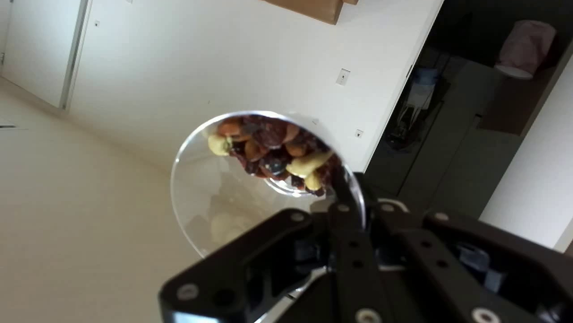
Prompt: What's the camera's distance to the surface at x=404, y=147 (cm)? Round it. Format: JSON
Response: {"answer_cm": 332}

Prompt: I'd like to know the distance between the surface at x=104, y=148 and the surface at x=515, y=219. (in cm) Round it. Format: JSON
Response: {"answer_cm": 275}

Prompt: If I drew a straight line from the surface at x=476, y=33 to the surface at x=252, y=302, how long would it be (cm)? Round it. Format: JSON
Response: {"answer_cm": 387}

